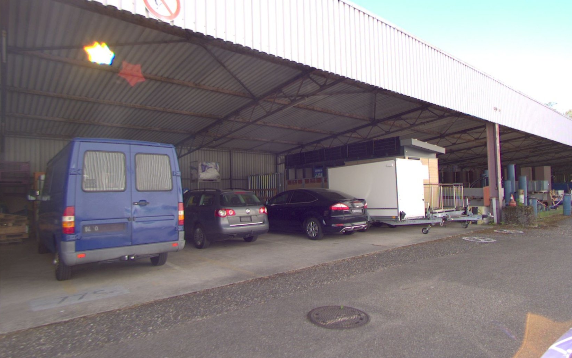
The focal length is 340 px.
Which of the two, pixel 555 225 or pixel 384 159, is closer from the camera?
pixel 384 159

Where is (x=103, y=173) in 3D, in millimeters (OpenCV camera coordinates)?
(-3928, -115, 7392)

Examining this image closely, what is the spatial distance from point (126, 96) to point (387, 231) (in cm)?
1017

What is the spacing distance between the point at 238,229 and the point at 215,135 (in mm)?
10787

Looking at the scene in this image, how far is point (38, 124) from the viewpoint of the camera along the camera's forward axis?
14495 millimetres

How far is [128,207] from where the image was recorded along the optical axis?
18.5ft

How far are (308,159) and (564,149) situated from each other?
33866mm

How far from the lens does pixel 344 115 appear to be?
16912 mm

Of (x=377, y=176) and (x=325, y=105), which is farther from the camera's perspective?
(x=325, y=105)

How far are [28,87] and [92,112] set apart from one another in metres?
2.80

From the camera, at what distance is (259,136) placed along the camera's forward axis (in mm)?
19807

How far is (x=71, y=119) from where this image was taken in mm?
14120

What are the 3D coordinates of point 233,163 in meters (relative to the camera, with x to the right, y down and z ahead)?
(-3.38, -1.01, 22.37)

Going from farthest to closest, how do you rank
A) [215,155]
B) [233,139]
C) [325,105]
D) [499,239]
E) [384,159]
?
[215,155]
[233,139]
[325,105]
[384,159]
[499,239]

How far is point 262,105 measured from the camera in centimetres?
1459

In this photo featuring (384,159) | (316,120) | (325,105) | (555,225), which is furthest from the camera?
(316,120)

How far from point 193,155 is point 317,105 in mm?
8922

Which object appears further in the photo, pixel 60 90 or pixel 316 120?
pixel 316 120

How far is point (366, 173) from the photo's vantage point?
1187 centimetres

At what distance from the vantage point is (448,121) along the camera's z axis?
20.2 meters

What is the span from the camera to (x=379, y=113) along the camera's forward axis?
57.1 feet

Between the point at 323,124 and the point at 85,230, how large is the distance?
14.8 metres

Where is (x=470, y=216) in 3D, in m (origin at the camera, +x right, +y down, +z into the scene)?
(6.50, 1.27, 12.14)
